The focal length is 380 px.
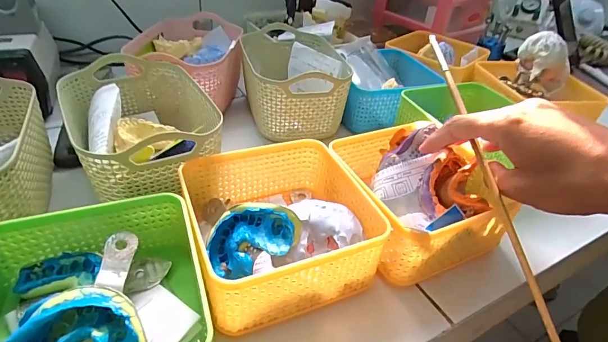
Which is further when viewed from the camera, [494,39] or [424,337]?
[494,39]

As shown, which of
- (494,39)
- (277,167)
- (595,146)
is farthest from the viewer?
(494,39)

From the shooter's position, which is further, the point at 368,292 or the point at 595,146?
the point at 368,292

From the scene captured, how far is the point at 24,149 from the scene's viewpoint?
0.940 feet

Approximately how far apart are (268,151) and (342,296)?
140 millimetres

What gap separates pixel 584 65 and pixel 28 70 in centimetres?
91.5

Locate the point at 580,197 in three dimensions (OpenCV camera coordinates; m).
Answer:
(0.171, 0.017, 0.232)

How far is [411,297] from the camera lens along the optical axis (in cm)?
29.8

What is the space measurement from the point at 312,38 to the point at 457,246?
35.0 centimetres

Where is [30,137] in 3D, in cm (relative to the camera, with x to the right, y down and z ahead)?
(-22.1, -2.7, 30.4)

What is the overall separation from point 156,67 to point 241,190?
0.17 meters

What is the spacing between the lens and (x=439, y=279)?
13.41 inches

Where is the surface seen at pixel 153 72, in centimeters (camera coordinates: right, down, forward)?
(-16.4, -10.8, 40.9)

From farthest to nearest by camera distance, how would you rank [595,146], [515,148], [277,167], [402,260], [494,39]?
1. [494,39]
2. [277,167]
3. [402,260]
4. [515,148]
5. [595,146]

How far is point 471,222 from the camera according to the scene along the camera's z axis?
287mm

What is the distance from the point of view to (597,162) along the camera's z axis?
222 millimetres

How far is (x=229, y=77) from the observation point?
47.9 centimetres

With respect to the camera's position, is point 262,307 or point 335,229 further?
point 335,229

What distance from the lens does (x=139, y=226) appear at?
27.9 centimetres

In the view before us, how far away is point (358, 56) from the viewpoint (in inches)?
21.14

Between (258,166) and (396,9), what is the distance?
20.57 inches

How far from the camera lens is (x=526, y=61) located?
1.671 ft

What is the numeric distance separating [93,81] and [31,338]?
271mm
